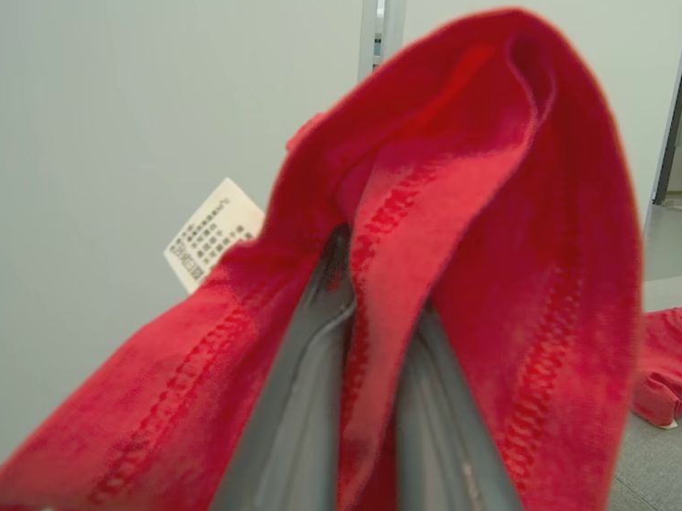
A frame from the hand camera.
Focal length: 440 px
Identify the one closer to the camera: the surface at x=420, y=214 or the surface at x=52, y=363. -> The surface at x=420, y=214, I think.
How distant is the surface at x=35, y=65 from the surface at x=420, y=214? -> Close to 69.1 centimeters.
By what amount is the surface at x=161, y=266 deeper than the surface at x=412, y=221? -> Looks like 64.8 centimeters.
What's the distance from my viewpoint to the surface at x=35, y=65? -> 56.5 centimeters or so.
